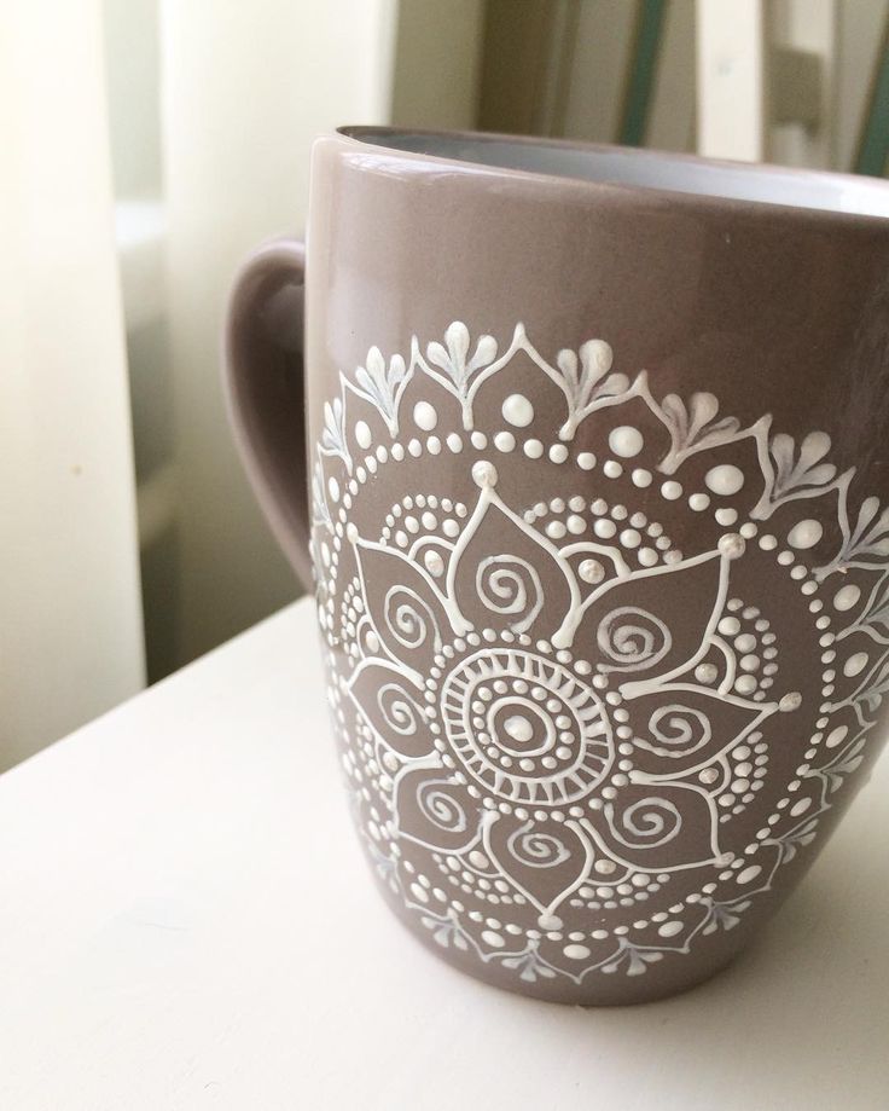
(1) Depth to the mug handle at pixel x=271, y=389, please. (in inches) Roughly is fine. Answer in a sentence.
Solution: From the viewpoint of this photo, the mug handle at pixel x=271, y=389 is 10 in away.
